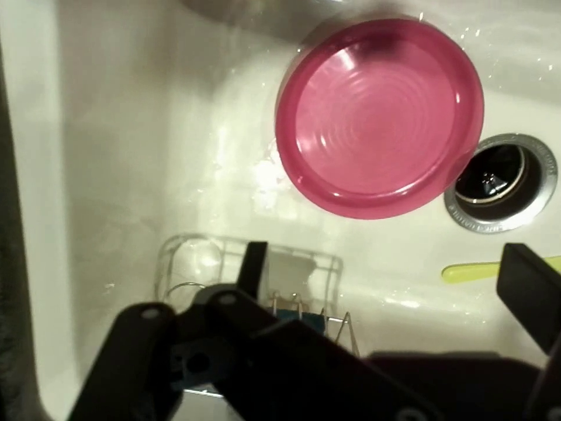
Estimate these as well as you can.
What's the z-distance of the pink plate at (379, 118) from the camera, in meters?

0.393 meters

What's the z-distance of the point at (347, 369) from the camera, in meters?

0.081 meters

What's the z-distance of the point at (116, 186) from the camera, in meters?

0.316 meters

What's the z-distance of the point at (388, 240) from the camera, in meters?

0.466 meters

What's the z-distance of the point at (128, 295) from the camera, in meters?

0.387 meters

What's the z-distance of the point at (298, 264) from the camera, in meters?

0.481 meters

